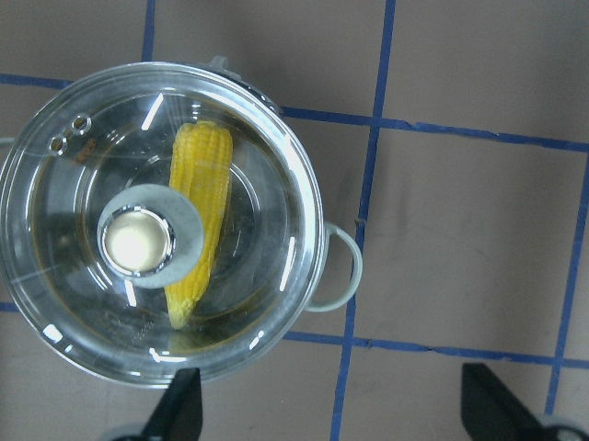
What's the forward offset of the lid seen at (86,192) from the fingertips along the tool axis (mm)? 215 millimetres
I'd like to know the vertical offset, gripper frame, from my fingers' line to the lid. Report lengths in mm. Up 61 millimetres
Do you know how far the fingertips are from the corn (mm)? 243 millimetres
